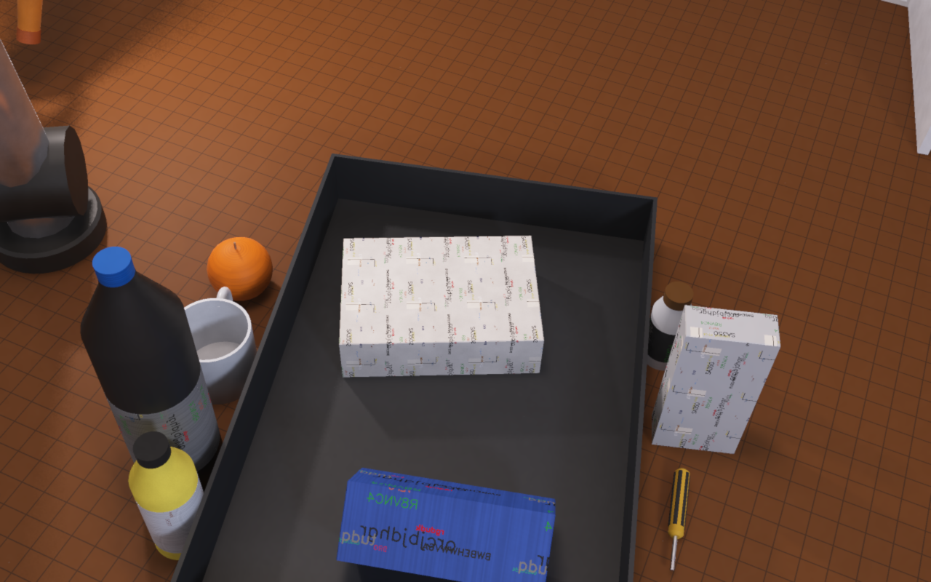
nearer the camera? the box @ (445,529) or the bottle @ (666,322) box
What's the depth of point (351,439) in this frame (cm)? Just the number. 107.4
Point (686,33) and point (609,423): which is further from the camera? point (686,33)
